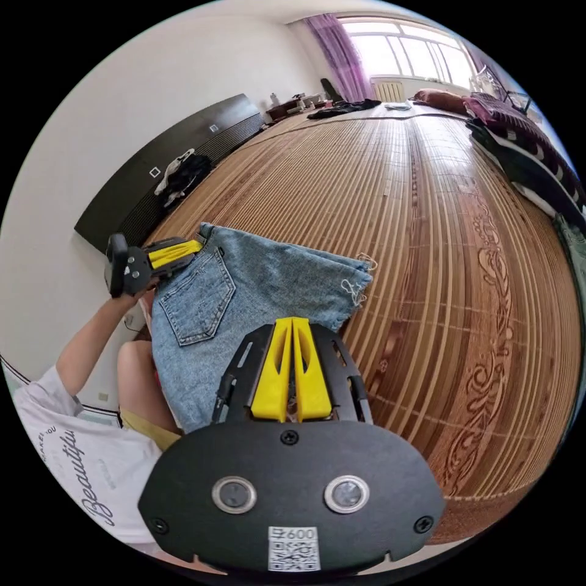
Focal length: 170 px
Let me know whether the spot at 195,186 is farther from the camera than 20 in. yes
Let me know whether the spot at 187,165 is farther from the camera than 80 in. no
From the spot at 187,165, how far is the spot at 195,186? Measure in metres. 0.203 m
